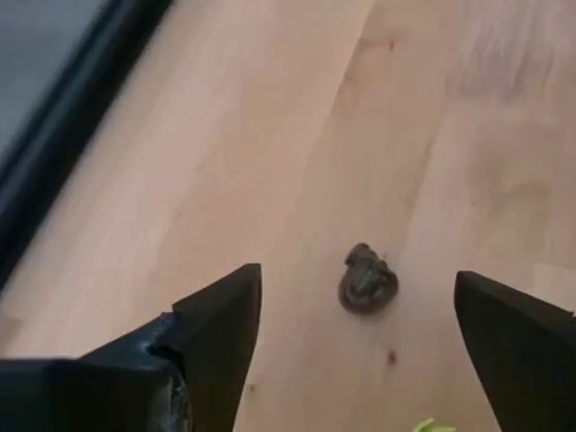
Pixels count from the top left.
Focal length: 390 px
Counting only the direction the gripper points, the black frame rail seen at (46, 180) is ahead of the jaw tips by 8.0 centimeters.
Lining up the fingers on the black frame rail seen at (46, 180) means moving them 14.2 centimeters left and 1.1 centimeters up.
